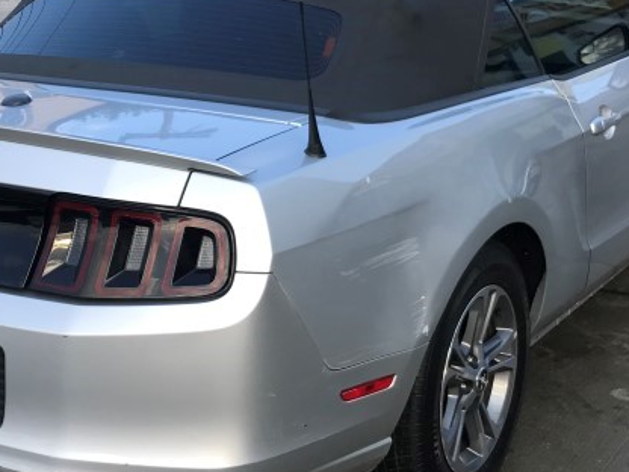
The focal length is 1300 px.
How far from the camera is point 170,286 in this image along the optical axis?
2.77 meters

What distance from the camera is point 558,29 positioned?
4.36 m

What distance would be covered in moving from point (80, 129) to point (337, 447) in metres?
0.95

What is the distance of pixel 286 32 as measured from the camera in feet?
12.3

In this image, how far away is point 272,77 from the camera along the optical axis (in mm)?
3607

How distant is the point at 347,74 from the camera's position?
349cm

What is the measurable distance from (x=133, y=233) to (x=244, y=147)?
1.17 ft

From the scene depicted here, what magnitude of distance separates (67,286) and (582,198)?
1897 mm

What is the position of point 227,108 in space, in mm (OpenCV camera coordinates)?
(-227, -333, 3377)

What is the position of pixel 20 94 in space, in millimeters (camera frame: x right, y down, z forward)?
(-794, -381, 3455)

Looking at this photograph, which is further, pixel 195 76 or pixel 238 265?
pixel 195 76

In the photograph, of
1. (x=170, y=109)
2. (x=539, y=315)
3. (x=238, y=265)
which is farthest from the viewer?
(x=539, y=315)

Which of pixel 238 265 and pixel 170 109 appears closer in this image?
pixel 238 265

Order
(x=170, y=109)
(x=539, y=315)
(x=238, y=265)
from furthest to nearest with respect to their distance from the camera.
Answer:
(x=539, y=315) > (x=170, y=109) > (x=238, y=265)

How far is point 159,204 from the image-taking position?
278 centimetres

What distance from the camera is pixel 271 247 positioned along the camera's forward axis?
2.78 meters

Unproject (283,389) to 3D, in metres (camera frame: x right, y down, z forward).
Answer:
(-0.07, 0.33, 2.86)

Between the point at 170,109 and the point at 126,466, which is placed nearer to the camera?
the point at 126,466

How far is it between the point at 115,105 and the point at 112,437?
940mm

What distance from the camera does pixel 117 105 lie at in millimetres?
3342

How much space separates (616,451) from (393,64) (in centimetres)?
140

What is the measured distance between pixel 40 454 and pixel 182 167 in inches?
27.6

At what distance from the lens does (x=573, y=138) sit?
4032mm
